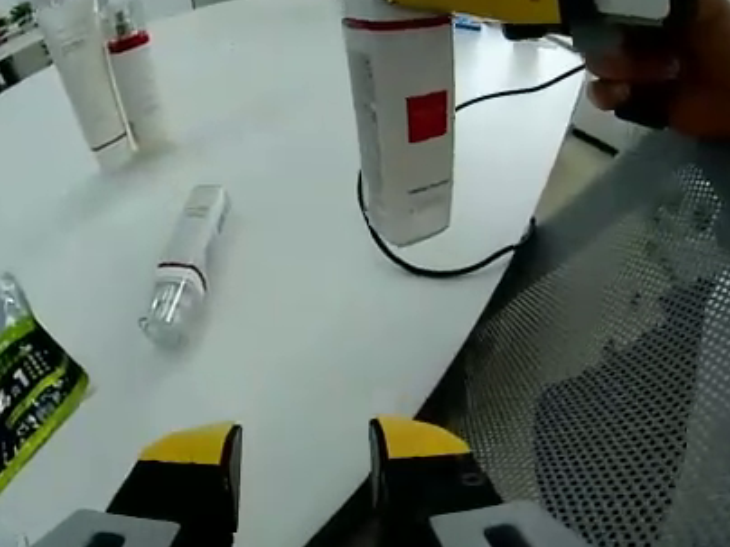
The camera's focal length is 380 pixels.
### Estimate how far from the lens the spot at x=317, y=340 is.
8.4 inches

### Estimate how far from the lens the spot at x=161, y=349 is.
7.8 inches

### Estimate how far from the lens the spot at x=539, y=125 is.
16.7 inches

